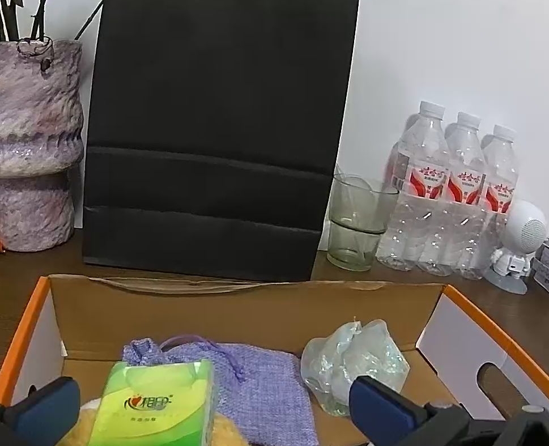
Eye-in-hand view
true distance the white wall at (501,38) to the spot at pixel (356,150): 0.296 m
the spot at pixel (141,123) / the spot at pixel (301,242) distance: 0.208 m
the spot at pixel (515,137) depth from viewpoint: 0.575 m
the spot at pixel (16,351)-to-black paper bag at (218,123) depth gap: 0.236 m
